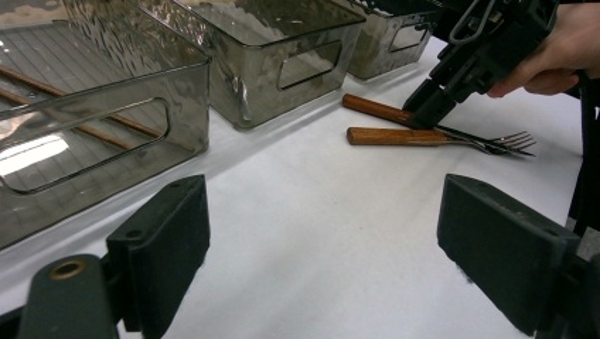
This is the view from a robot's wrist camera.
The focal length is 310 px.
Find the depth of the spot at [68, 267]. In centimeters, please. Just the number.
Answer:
6.2
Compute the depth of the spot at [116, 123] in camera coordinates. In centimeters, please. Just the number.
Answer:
23.6
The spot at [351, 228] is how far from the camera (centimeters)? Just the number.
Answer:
21.3
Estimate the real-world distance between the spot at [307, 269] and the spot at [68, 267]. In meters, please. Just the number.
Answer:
0.139
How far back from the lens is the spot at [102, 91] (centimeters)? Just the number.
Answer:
14.7
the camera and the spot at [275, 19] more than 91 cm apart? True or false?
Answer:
false
